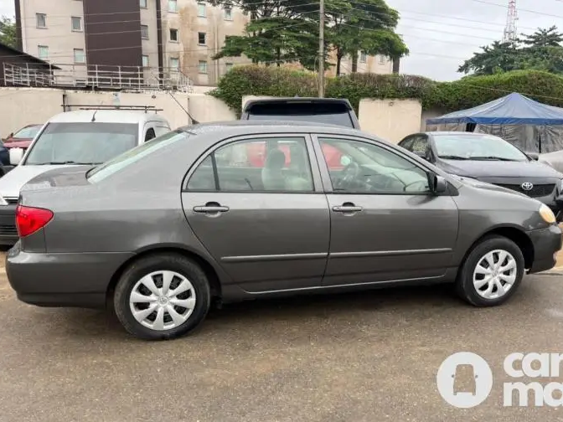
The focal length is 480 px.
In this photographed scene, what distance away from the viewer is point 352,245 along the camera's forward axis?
373 cm

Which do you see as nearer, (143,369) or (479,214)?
(143,369)

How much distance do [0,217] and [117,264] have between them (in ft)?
8.70

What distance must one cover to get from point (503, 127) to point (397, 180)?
725 inches

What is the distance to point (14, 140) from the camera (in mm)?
14299

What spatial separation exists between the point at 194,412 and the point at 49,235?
1541 millimetres

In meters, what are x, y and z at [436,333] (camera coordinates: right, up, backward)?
(1.22, -0.96, -3.73)

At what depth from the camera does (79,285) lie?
3.33 m

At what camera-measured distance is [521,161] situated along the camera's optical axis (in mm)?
7372

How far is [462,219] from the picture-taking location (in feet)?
13.0

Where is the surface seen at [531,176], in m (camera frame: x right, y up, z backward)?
(3.48, 0.48, -6.60)

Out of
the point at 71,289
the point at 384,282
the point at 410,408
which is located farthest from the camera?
the point at 384,282

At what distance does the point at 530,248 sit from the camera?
4268mm

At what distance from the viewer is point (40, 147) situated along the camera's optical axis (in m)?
6.29

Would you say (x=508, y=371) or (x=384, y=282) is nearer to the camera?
(x=508, y=371)

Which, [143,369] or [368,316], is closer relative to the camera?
[143,369]

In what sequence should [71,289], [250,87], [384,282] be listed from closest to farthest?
[71,289]
[384,282]
[250,87]

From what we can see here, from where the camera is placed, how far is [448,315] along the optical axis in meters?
4.08

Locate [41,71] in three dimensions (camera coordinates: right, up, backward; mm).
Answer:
(-16326, 9493, -32810)

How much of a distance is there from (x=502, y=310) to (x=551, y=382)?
1148mm

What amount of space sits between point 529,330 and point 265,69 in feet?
68.4

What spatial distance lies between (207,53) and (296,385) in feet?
157

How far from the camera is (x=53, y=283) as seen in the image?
10.8 ft
